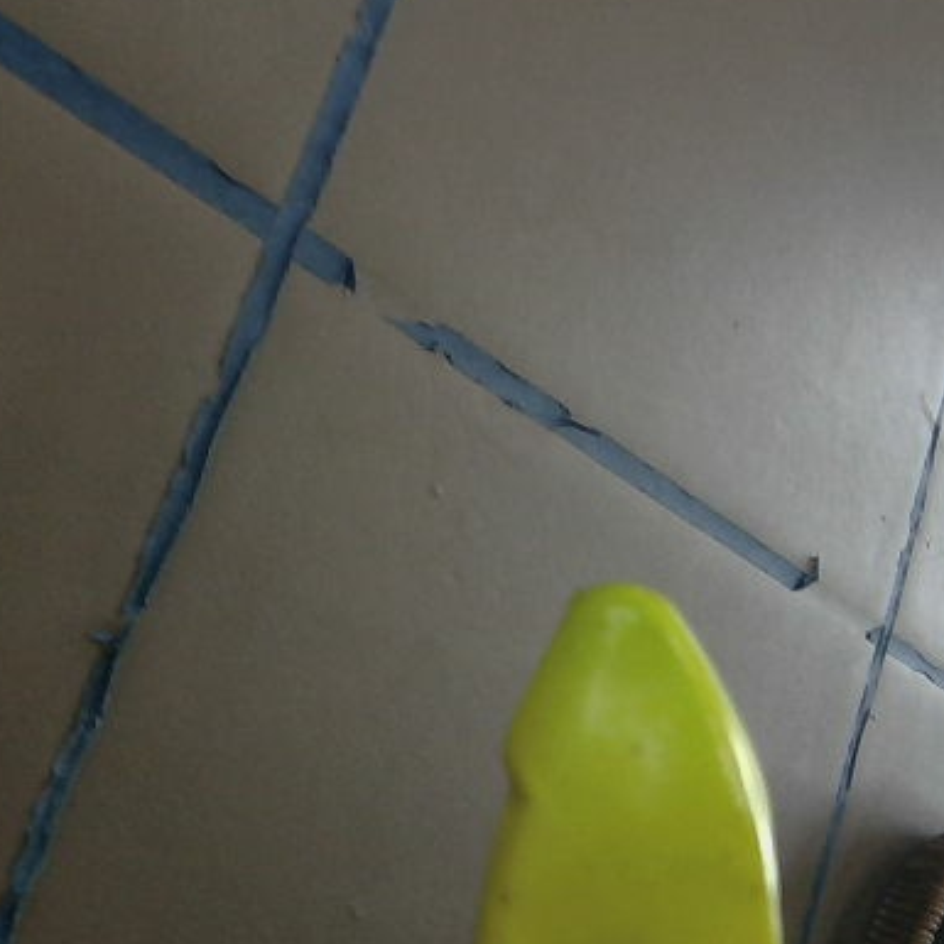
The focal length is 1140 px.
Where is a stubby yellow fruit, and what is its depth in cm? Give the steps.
Position in the image: (628, 910)
Endpoints: (508, 804), (766, 804)
Size in pixels = 766 − 508 = 258 px
Physical size ≈ 3.3 cm
Depth = focal length × physical size / size in pixels = 1140 × 3.3 / 258 = 14.6 cm
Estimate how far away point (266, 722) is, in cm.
31.1
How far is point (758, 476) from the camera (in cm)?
47.7
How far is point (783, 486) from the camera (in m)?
0.490
